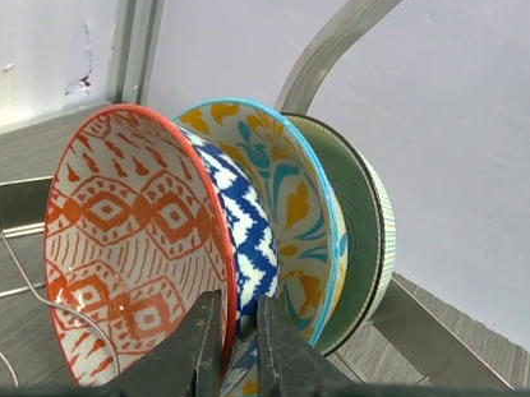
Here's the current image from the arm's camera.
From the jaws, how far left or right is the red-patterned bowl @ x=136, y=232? left: 0.045 metres
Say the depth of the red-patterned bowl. about 0.219 metres
